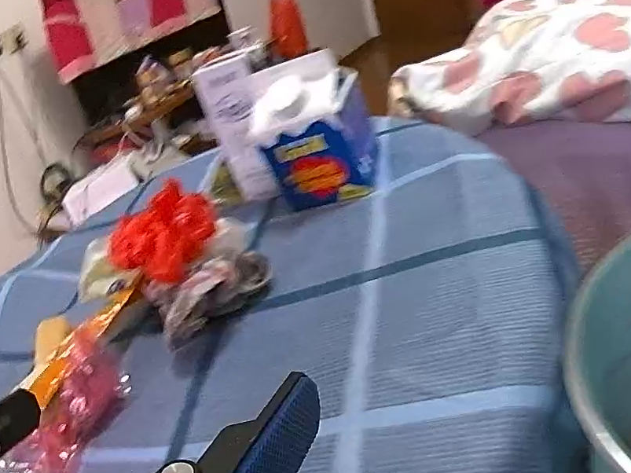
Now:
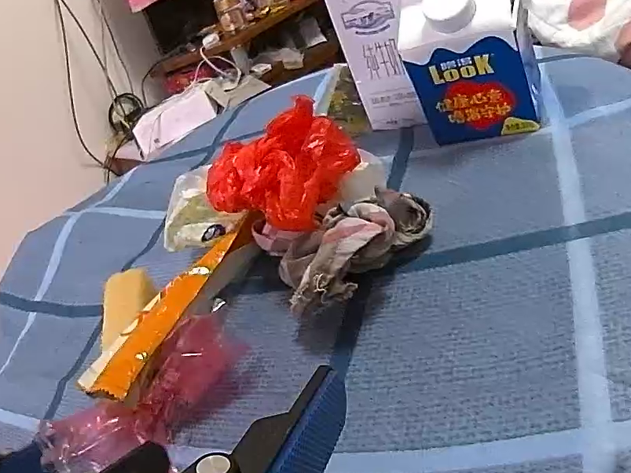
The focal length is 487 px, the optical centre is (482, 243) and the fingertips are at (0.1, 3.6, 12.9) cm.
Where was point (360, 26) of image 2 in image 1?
[228, 115]
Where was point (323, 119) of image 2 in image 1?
[189, 196]
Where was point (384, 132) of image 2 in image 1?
[256, 202]
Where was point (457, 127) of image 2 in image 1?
[303, 196]
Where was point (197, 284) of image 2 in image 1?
[101, 327]
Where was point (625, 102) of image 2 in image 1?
[439, 163]
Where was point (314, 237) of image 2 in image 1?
[181, 287]
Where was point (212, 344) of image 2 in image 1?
[111, 373]
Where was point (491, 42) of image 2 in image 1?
[319, 125]
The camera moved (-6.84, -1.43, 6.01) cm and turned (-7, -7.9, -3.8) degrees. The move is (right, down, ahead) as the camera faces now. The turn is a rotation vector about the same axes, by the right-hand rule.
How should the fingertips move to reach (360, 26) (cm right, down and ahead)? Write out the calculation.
In image 1: (228, 115)
Lens distortion: too large to triangulate
Estimated depth ≈ 30.2 cm
Right of the camera ≈ -8.4 cm
Down from the camera ≈ -14.9 cm
Offset = (right, down, depth) - fingertips = (-8.4, -14.9, 30.2) - (0.1, 3.6, 12.9) = (-8.5, -18.5, 17.3) cm
Between the fingers? no
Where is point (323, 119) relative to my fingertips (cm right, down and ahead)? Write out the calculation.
In image 1: (189, 196)
Lens distortion: too large to triangulate
Estimated depth ≈ 22.7 cm
Right of the camera ≈ -7.9 cm
Down from the camera ≈ -6.1 cm
Offset = (right, down, depth) - fingertips = (-7.9, -6.1, 22.7) - (0.1, 3.6, 12.9) = (-8.0, -9.7, 9.8) cm
Between the fingers? no
